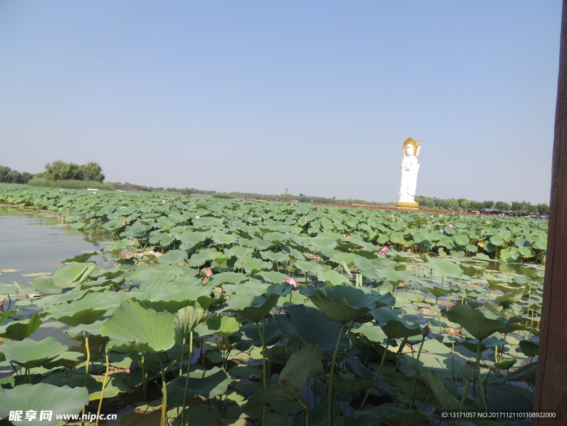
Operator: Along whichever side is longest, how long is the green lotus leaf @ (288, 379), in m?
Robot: 0.44 m
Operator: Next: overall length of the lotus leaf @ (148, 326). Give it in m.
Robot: 0.48 m
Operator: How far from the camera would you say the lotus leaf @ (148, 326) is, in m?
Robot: 1.92 m
